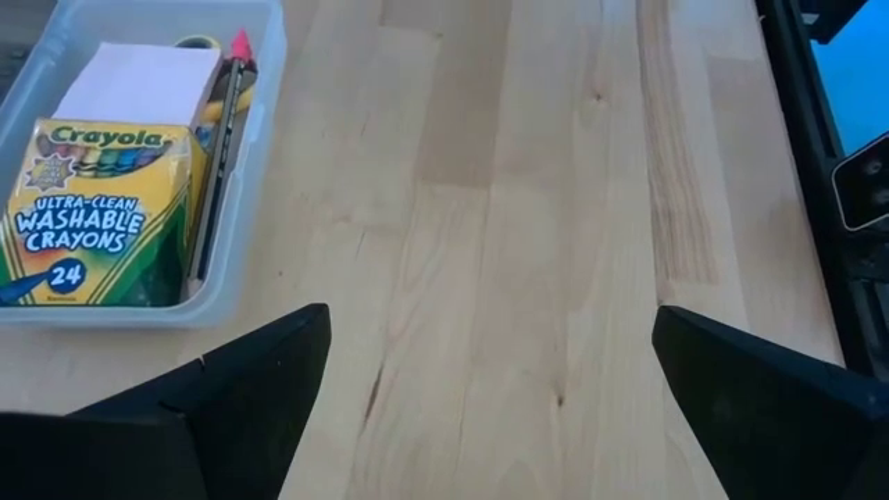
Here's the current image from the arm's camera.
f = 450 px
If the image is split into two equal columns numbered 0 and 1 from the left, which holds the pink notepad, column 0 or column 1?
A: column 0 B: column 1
A
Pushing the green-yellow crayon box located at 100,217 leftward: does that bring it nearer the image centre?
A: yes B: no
B
